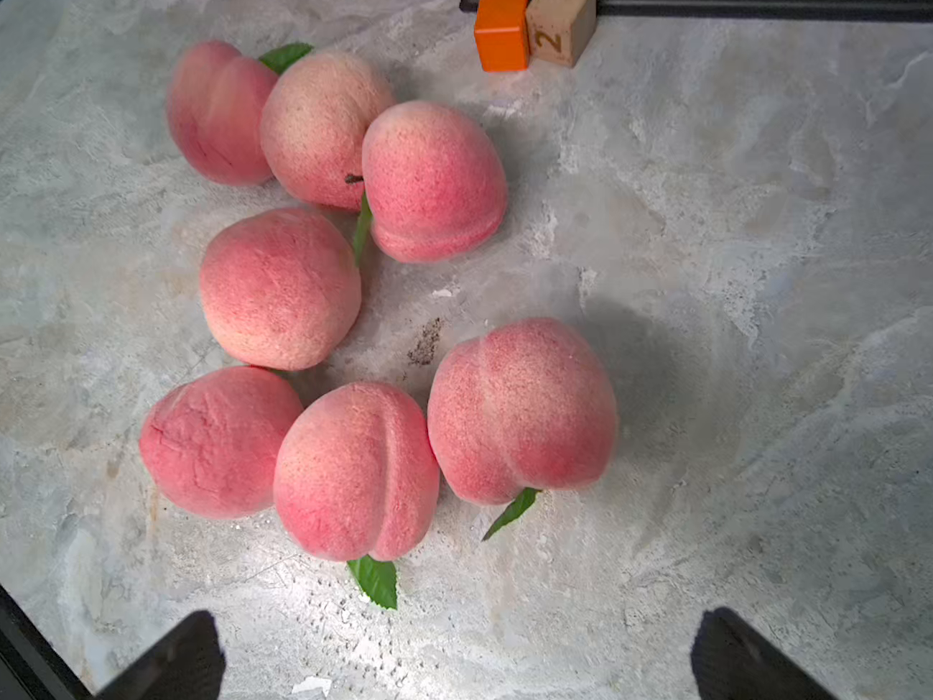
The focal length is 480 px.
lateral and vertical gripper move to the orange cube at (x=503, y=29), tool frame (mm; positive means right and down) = 28, -122
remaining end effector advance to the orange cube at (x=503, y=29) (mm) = 268
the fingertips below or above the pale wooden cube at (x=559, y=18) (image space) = below
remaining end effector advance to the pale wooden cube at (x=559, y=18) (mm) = 259
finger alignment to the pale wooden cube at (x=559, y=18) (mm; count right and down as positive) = 59, -126
